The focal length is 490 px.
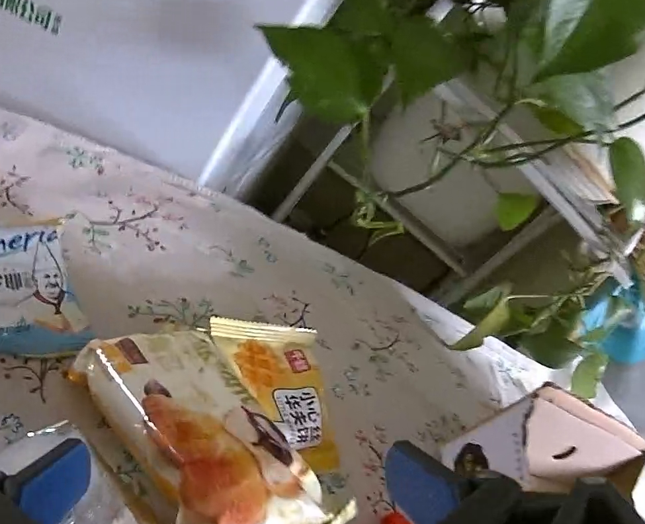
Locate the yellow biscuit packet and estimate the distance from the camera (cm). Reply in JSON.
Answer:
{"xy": [285, 394], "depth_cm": 24.5}

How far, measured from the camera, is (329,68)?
237 mm

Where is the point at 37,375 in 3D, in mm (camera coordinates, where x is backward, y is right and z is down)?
(-183, -123, 47)

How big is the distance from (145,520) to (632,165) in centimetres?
32.2

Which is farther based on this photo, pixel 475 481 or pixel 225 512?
pixel 225 512

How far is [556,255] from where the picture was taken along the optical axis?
47.7cm

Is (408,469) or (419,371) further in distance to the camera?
(419,371)

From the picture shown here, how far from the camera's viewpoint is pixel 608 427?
296 millimetres

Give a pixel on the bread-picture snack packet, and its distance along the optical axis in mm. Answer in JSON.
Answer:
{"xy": [219, 447], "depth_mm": 152}

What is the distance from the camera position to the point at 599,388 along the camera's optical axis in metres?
0.476

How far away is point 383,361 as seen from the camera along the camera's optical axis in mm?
333

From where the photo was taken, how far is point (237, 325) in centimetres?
25.0

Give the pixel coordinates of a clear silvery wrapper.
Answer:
(86, 500)

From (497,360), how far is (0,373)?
0.404m

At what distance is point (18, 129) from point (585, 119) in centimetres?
34.9

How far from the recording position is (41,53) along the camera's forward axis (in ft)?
1.007

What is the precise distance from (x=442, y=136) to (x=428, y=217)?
0.324 m

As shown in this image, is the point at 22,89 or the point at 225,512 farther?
the point at 22,89

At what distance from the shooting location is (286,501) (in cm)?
14.9

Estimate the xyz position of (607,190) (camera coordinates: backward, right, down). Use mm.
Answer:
(-350, 233, -65)
